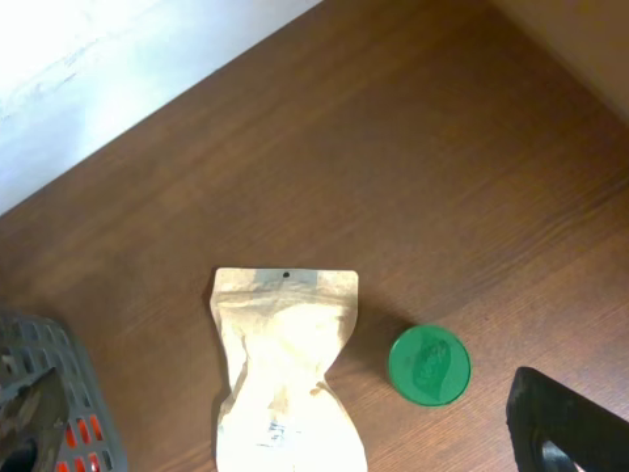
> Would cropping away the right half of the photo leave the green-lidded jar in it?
No
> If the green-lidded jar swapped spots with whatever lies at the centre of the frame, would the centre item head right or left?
Right
